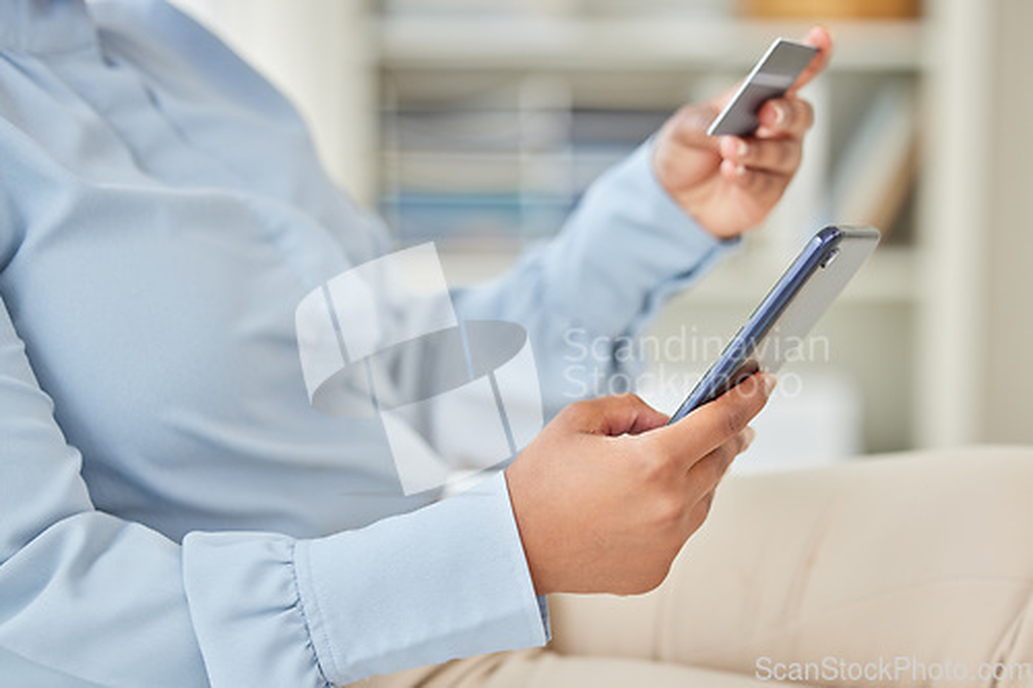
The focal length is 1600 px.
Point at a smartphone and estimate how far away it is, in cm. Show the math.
Pixel: (788, 310)
Opposite edges: (672, 422), (866, 228)
Span in pixels = √((866 − 672)² + (422 − 228)²) = 274 px
Actual span ≈ 14.0 cm
Distance from the camera = focal length × actual span ÷ span in pixels = 1600 × 14.0 ÷ 274 = 81.8 cm
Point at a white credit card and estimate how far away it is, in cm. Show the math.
Pixel: (763, 87)
Opposite edges: (717, 135), (802, 44)
Span in pixels = √((802 − 717)² + (135 − 44)²) = 125 px
Actual span ≈ 7.7 cm
Distance from the camera = focal length × actual span ÷ span in pixels = 1600 × 7.7 ÷ 125 = 98.6 cm
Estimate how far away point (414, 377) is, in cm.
113.1
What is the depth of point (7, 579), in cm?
76.9
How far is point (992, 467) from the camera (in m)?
0.90
